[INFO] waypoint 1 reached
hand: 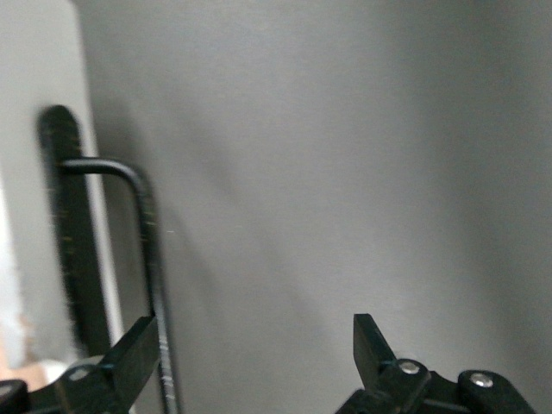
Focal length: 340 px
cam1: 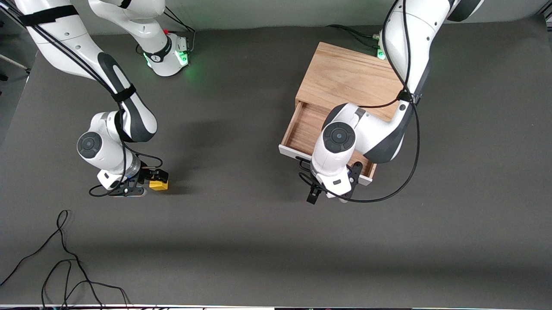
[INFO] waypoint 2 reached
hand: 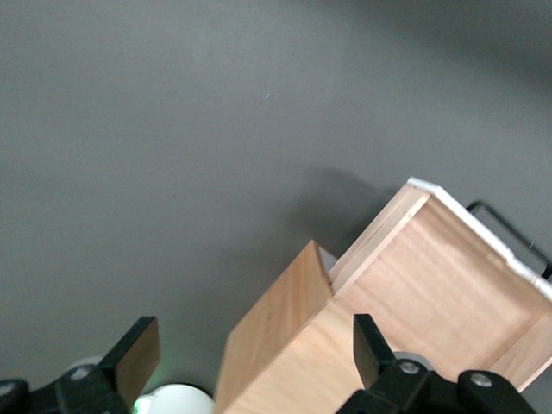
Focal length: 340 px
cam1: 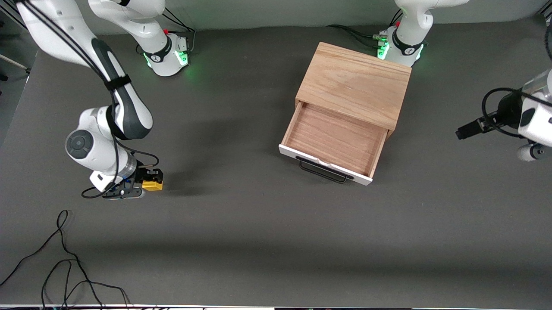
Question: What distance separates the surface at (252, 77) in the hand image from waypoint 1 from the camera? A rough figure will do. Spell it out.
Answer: Twenty-seven centimetres

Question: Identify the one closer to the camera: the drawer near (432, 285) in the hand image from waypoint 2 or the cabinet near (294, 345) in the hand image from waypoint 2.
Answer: The cabinet

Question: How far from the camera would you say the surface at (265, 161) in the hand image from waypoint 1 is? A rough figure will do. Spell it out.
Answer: Twenty-eight centimetres

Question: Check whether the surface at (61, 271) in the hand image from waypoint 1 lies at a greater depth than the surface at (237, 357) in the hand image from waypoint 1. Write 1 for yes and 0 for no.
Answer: 0

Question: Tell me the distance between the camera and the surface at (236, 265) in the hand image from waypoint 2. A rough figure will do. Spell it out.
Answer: Sixty-two centimetres

